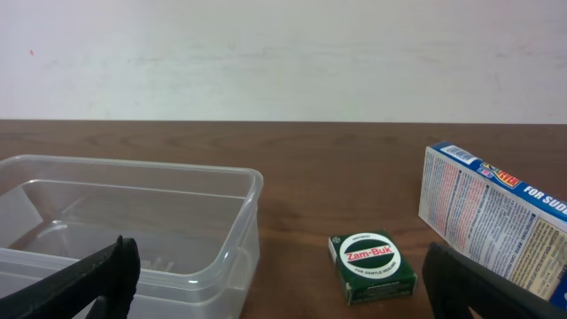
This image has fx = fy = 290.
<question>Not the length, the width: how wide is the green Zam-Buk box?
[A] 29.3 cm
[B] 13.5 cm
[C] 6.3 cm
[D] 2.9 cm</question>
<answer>C</answer>
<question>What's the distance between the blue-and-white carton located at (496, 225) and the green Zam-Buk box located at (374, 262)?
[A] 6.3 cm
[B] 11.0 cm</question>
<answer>B</answer>
